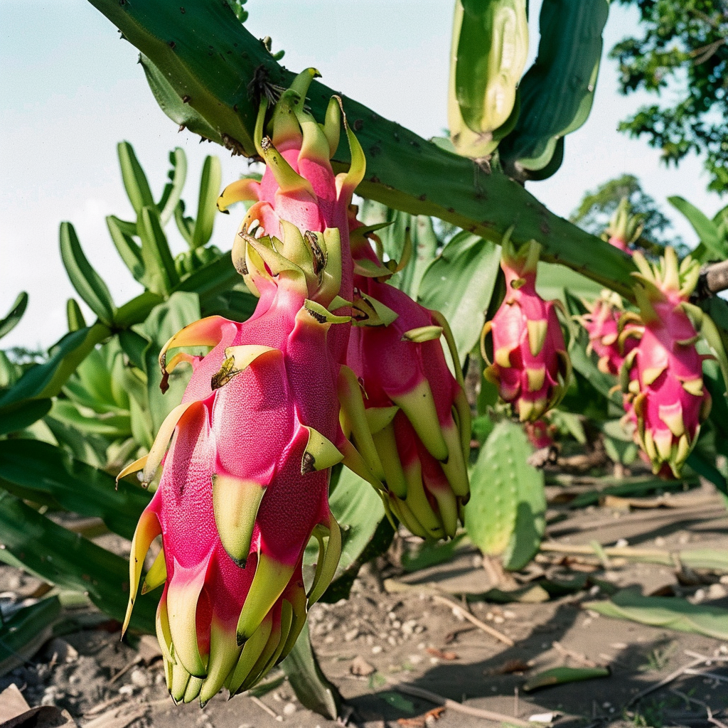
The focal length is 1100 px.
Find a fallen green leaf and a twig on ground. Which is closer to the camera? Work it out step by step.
Fallen green leaf: at (564, 677), depth ≈ 83.3 cm
Twig on ground: at (474, 620), depth ≈ 101.3 cm
Depths: 83.3 < 101.3
Closer to the camera: fallen green leaf
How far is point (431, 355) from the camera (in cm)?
45.9
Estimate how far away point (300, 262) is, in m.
0.40
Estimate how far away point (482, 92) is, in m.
0.66
